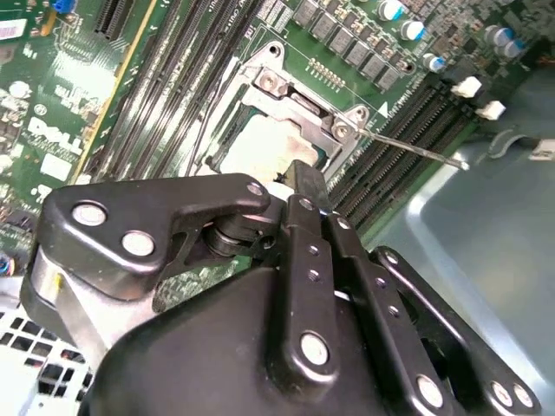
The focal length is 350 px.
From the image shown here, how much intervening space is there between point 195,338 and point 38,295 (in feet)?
0.132

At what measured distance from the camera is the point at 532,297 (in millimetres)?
133

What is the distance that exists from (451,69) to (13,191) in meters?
0.241

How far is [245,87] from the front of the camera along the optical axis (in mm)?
171

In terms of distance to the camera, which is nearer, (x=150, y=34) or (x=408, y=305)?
(x=408, y=305)

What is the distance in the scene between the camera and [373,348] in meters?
0.076

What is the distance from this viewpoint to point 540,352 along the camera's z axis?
0.122 meters

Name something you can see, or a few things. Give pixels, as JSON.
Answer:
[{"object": "thin socket lever", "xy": [417, 148]}]

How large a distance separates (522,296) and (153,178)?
0.183m

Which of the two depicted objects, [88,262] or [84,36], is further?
[84,36]

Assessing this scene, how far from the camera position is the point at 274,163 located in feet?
0.614

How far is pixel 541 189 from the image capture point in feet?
0.496

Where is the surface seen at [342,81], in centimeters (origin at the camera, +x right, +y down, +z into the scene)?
(3.4, -6.3, 17.5)

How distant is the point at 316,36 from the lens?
161 mm

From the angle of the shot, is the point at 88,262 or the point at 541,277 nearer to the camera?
the point at 88,262

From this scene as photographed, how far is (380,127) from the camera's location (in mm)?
189

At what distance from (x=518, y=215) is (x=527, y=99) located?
2.60 inches

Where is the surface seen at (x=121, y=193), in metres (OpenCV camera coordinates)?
(-0.036, -0.003, 0.079)
